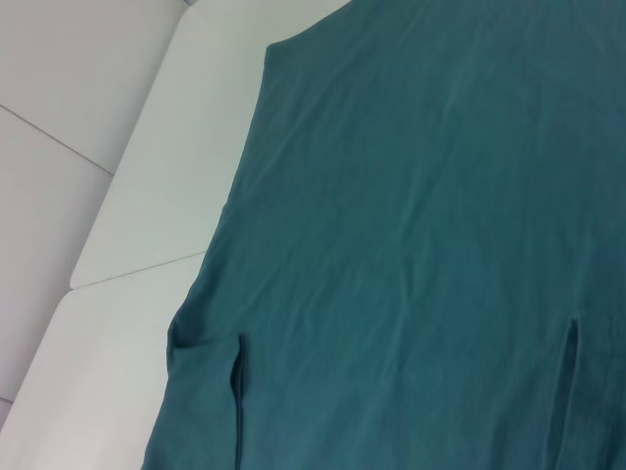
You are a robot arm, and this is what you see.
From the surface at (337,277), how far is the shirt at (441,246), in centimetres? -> about 9.7 centimetres
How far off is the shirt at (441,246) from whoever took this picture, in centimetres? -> about 41.6 centimetres
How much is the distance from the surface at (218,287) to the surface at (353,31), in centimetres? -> about 31.8 centimetres
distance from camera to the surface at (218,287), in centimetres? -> about 59.1 centimetres
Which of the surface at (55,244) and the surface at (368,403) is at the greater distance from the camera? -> the surface at (55,244)
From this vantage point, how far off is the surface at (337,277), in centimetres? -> about 47.7 centimetres
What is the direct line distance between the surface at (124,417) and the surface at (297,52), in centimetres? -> about 45.9 centimetres
